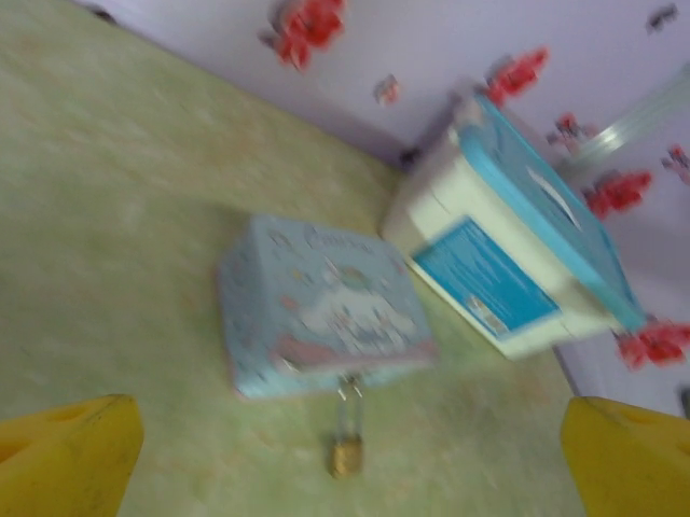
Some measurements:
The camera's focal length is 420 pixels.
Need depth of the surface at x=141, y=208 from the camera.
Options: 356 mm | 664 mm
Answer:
356 mm
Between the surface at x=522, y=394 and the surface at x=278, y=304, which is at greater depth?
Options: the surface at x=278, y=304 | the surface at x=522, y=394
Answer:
the surface at x=522, y=394
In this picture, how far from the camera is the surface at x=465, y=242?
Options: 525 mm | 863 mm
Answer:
525 mm
